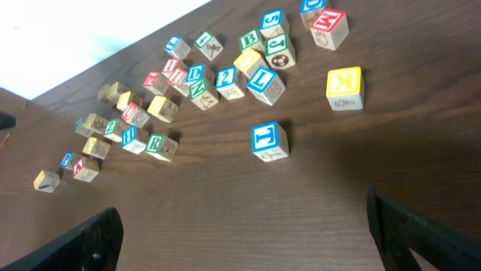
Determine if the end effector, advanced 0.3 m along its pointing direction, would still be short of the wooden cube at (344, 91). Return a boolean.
False
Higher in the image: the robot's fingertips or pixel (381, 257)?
The robot's fingertips
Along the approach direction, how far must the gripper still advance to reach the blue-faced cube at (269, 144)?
0.148 m
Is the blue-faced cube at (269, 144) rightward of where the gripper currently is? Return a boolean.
True
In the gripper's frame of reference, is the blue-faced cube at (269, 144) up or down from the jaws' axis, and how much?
0.040 m down
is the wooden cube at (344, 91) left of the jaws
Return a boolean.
False
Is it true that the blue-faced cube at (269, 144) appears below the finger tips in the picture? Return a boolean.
False
